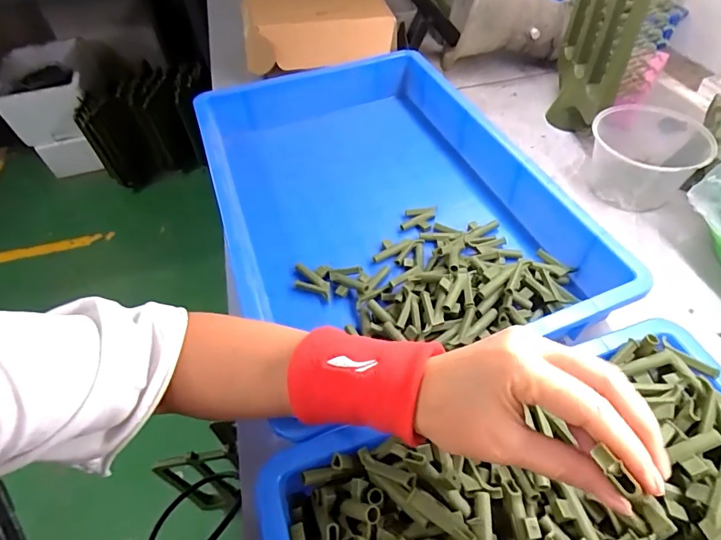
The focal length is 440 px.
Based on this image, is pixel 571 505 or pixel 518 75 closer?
pixel 571 505

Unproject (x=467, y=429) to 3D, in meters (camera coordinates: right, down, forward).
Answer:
(0.060, 0.087, 0.247)

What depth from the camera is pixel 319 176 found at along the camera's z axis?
671mm

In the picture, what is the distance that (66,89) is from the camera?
5.739 ft

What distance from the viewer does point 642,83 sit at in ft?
1.852

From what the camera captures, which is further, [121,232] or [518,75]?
[121,232]

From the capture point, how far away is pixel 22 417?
0.264m

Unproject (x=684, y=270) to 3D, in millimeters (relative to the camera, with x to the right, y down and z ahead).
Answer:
(382, 1, 500)

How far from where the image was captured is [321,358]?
0.297m

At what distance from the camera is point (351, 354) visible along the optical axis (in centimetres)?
29.3

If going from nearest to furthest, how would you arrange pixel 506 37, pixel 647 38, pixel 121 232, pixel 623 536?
pixel 623 536 < pixel 647 38 < pixel 506 37 < pixel 121 232

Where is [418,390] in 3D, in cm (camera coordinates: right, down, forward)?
(3.5, 7.1, 26.7)

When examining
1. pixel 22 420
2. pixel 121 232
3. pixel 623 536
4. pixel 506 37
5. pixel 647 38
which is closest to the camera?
pixel 22 420

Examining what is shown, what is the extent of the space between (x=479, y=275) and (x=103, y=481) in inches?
29.05

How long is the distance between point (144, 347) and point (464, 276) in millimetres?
306

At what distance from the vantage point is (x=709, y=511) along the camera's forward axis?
0.893 feet

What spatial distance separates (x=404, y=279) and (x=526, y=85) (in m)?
0.534

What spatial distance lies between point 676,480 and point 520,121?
577mm

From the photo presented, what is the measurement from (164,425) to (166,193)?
1330mm

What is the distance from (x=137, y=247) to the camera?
6.431 feet

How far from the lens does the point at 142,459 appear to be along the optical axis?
0.826m

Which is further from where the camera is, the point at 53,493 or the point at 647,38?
the point at 53,493

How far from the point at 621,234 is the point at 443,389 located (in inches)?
16.53
